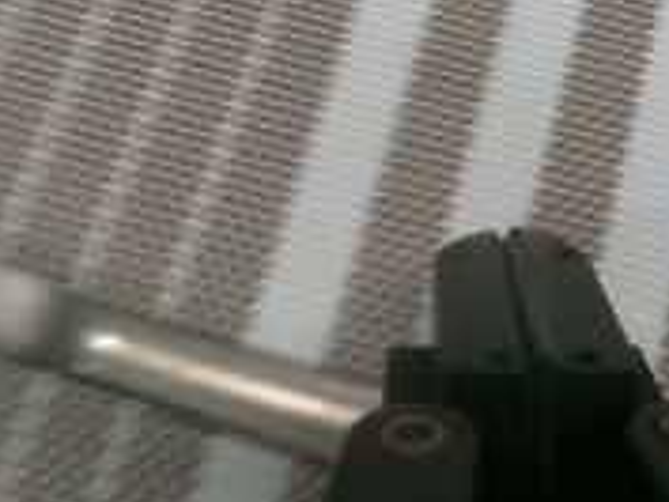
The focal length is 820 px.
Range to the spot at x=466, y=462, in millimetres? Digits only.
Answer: 66
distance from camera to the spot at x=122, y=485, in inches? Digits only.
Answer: 4.5
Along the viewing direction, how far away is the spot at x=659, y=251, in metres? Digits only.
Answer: 0.115
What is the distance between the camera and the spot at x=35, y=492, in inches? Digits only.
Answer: 4.5
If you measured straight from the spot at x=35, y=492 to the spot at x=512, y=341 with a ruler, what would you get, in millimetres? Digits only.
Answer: 71
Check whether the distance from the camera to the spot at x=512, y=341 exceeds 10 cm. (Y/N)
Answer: N
